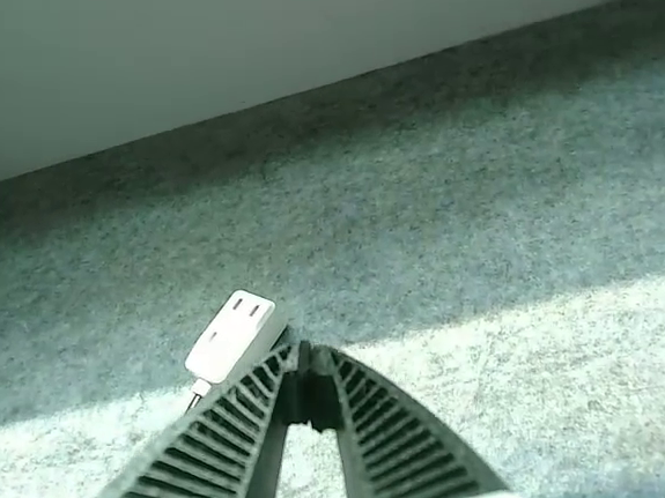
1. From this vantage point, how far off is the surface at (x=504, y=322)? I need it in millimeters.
approximately 248 mm
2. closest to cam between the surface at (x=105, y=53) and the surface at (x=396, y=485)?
the surface at (x=396, y=485)
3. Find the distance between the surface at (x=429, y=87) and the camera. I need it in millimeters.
approximately 407 mm
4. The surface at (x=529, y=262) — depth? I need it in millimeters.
approximately 268 mm
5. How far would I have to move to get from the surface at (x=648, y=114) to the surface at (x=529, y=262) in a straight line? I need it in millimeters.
approximately 138 mm
